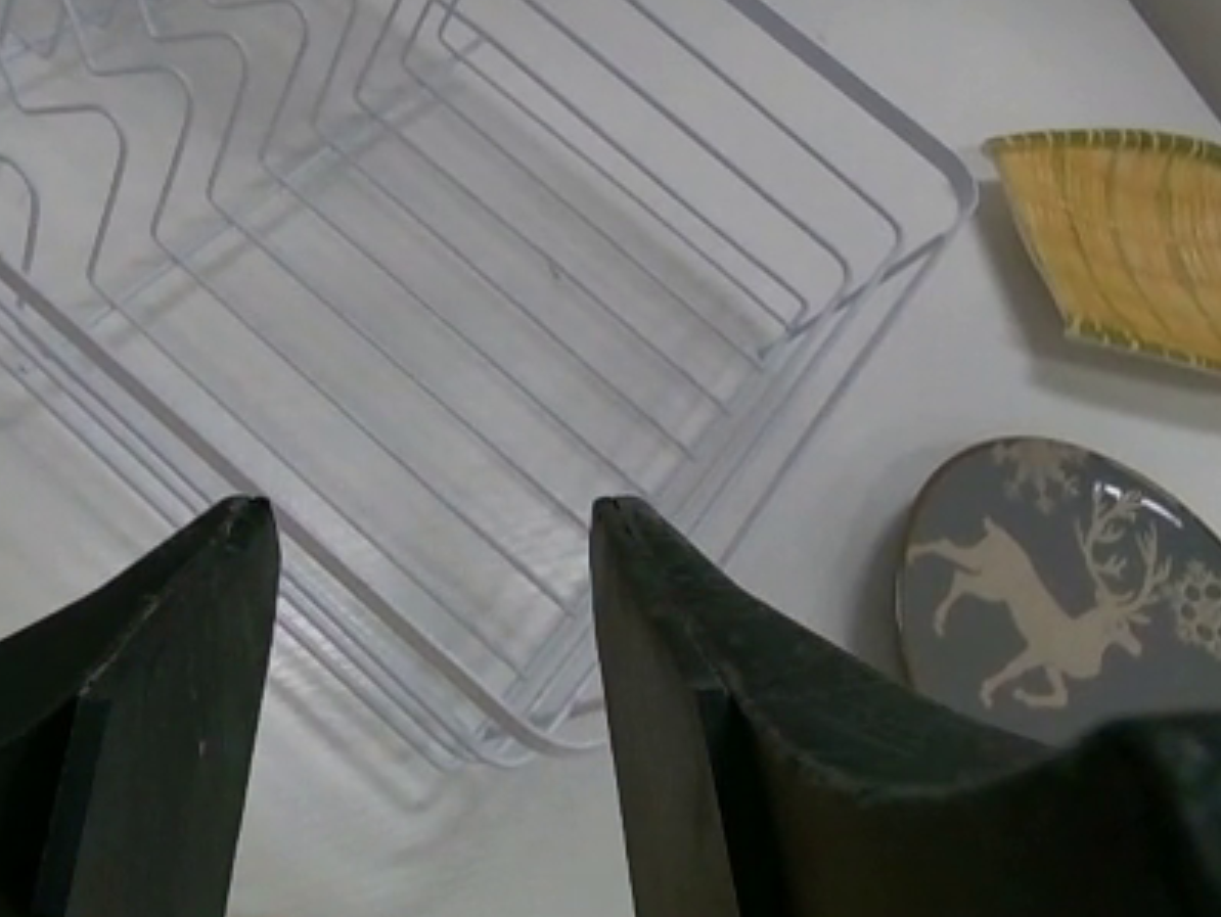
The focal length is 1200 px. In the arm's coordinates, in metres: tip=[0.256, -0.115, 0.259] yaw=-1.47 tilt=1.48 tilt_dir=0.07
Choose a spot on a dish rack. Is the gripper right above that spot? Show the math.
Dish rack: at (375, 182)
Where the gripper would land: (191, 896)
Error right in the picture ≈ 0.044 m
Error up in the picture ≈ 0.292 m
Picture right, in the arm's axes = (cos(yaw), sin(yaw)) = (cos(-1.47), sin(-1.47)) = (0.101, -0.995)
Picture up, in the arm's axes = (-sin(yaw), cos(yaw)) = (0.995, 0.101)
Move = error right × picture right + error up × picture up = 0.044 × (0.101, -0.995) + 0.292 × (0.995, 0.101) = (0.295, -0.014) m
Goal = tip + move = (0.256, -0.115) + (0.295, -0.014) = (0.551, -0.129) m
Distance to move = √(0.295² + (-0.014)²) = 0.295 m
Lined up (within 0.02 m)? 0.295 ≥ 0.02, so no
